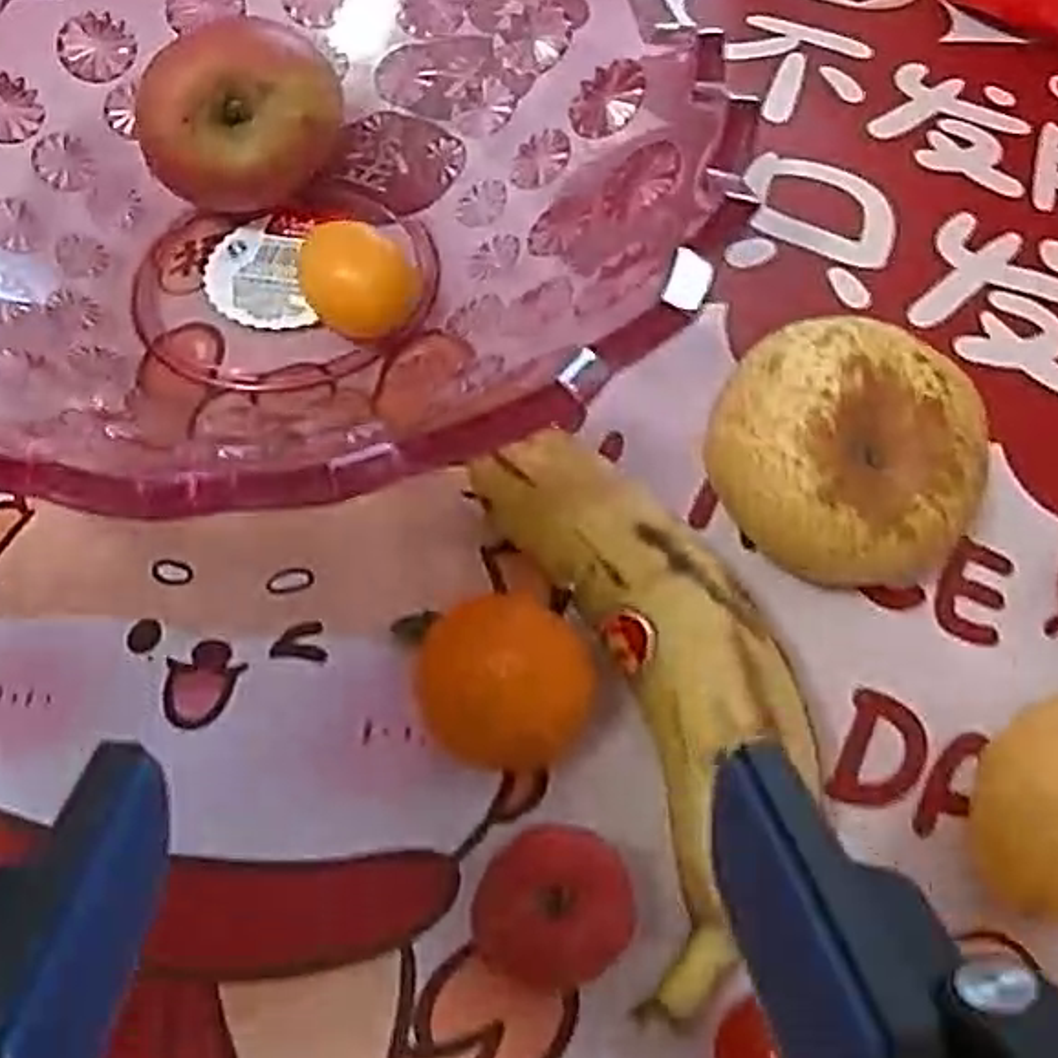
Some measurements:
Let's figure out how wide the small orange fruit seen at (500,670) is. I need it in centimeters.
3.8
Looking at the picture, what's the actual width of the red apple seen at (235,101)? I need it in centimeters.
6.4
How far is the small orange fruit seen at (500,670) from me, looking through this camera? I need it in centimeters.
23.3
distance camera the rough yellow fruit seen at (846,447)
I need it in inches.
9.6
